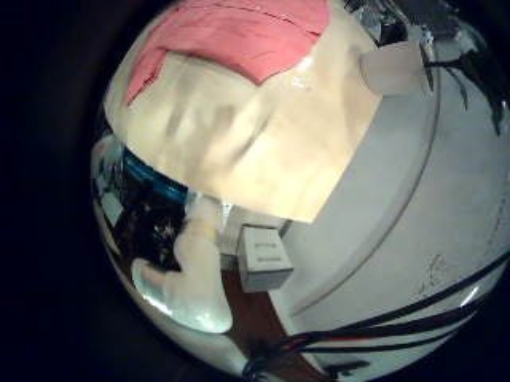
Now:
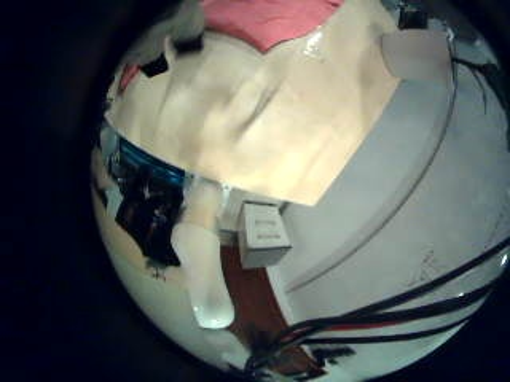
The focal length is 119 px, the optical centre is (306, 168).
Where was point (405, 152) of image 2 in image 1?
[398, 163]
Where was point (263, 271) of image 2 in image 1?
[266, 296]
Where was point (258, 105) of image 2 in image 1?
[256, 132]
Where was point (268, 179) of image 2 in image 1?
[266, 197]
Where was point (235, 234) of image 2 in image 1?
[235, 258]
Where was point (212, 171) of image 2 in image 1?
[214, 189]
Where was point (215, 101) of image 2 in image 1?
[219, 127]
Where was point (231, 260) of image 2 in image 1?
[232, 283]
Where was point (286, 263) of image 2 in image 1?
[288, 287]
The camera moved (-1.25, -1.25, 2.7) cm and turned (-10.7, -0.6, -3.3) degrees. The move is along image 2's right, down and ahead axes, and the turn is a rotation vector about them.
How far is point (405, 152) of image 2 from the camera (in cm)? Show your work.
Match in image 1: (398, 163)
Lens distortion: too large to triangulate
Depth by eye: about 58.6 cm
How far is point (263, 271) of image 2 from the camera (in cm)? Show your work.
Match in image 1: (266, 296)
Lens distortion: too large to triangulate
Depth by eye: about 99.8 cm
